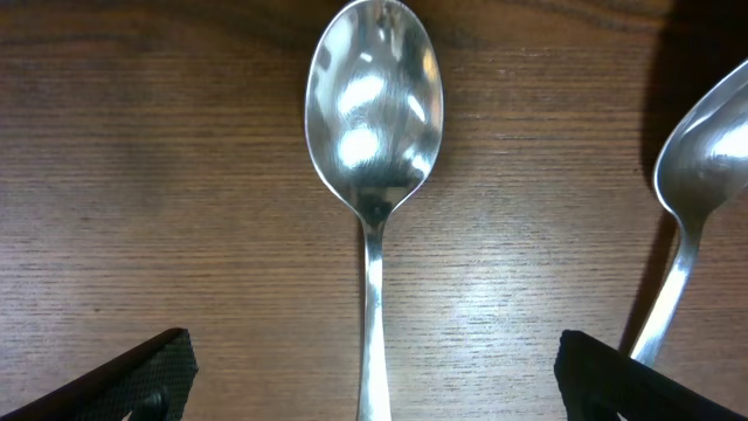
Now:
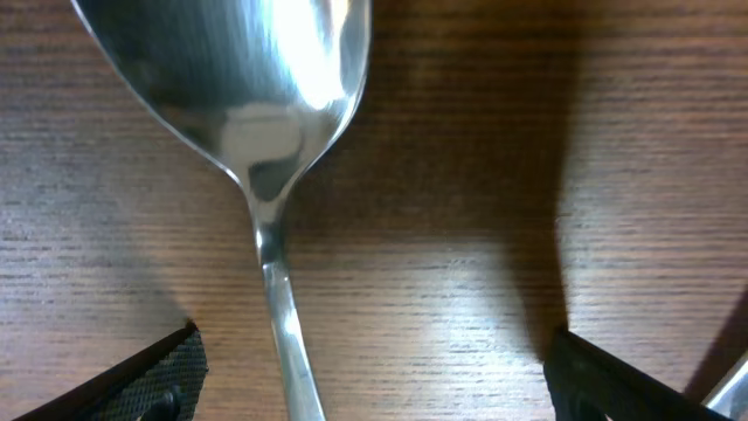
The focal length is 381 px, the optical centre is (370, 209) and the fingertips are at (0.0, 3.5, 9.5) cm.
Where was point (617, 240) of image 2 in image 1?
[566, 247]
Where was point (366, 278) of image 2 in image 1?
[421, 273]
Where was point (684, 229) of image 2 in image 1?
[602, 240]
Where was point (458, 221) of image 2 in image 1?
[476, 236]
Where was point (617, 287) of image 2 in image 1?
[569, 276]
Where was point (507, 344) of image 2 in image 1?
[506, 316]
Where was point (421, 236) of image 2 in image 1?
[454, 246]
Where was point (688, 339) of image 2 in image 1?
[615, 311]
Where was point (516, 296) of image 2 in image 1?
[511, 283]
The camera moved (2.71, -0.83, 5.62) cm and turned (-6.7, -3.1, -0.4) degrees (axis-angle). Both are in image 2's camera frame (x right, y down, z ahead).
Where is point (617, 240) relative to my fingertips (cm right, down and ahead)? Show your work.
In image 1: (566, 247)
Lens distortion: small
Without the rotation = (566, 247) rotated by (6.7, 3.1, 0.4) degrees = (592, 204)
Parallax in y = 204 - 240 = -36 px
Pixels from centre = 204 - 209 = -5 px
Depth = (focal length · move down - pixels from centre · move ahead) / parallax = (381 · (-0.83) - (-5) · 5.62) / (-36) = (-316.23 - (-28.1)) / (-36) = -288.13 / (-36) = 8.0 cm
Right of the camera = (x - centre x) · depth / focal length = (617 - 370) · 8.0 / 381 = 5.2 cm
Down from the camera = (y - centre y) · depth / focal length = (240 - 209) · 8.0 / 381 = 0.7 cm
From the fingertips = (right, down, depth) - fingertips = (5.2, 0.7, 8.0) - (0.0, 3.5, 9.5) = (5.2, -2.8, -1.5) cm
Is that point where the fingertips would close? no
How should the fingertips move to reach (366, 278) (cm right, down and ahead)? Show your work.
In image 1: (421, 273)
Lens distortion: small
Without the rotation = (421, 273) rotated by (6.7, 3.1, 0.4) degrees = (441, 229)
Parallax in x = 441 - 366 = 75 px
Pixels from centre = 441 - 370 = 71 px
Depth = (focal length · move right - pixels from centre · move ahead) / parallax = (381 · 2.71 - 71 · 5.62) / 75 = (1032.51 - 399.02) / 75 = 633.49 / 75 = 8.4 cm
Right of the camera = (x - centre x) · depth / focal length = (366 - 370) · 8.4 / 381 = -0.1 cm
Down from the camera = (y - centre y) · depth / focal length = (278 - 209) · 8.4 / 381 = 1.5 cm
From the fingertips = (right, down, depth) - fingertips = (-0.1, 1.5, 8.4) - (0.0, 3.5, 9.5) = (-0.1, -2.0, -1.1) cm
Is that point where the fingertips would close? no
